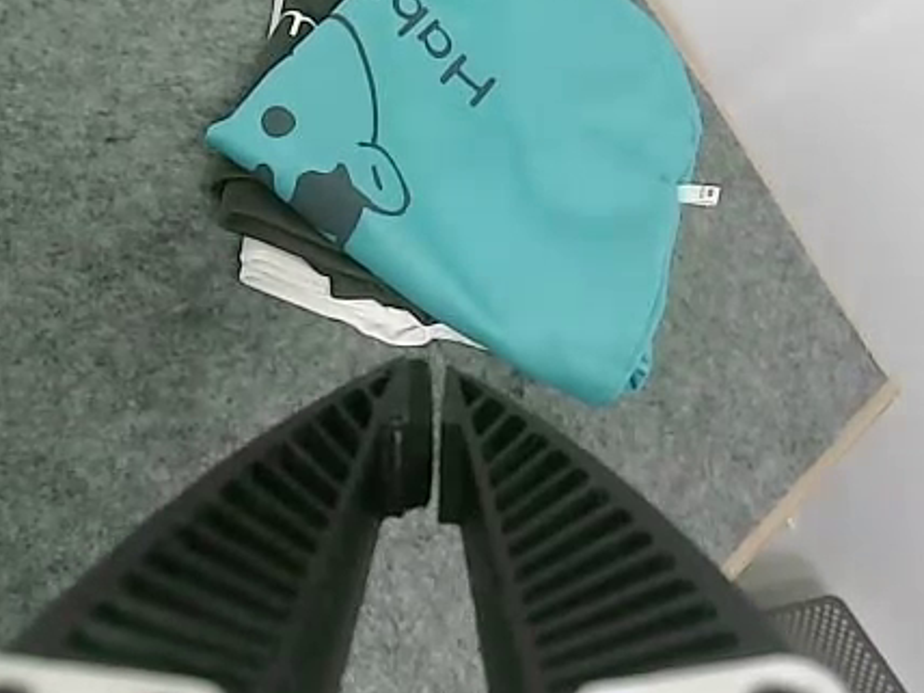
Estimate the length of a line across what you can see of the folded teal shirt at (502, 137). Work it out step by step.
Actual size ≈ 13.9 cm
Opposite edges: (339, 9), (668, 267)
Size in the image = √((668 - 339)² + (267 - 9)²) = 418 px
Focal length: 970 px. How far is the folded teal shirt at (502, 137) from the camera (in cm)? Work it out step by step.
Depth = focal length · actual size / size in the image = 970 · 13.9 / 418 = 32.3 cm
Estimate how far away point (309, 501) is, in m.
0.101
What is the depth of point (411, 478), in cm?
12.2
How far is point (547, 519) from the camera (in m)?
0.100
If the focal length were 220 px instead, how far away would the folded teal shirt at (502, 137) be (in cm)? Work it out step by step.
Depth = focal length · actual size / size in the image = 220 · 13.9 / 418 = 7.3 cm
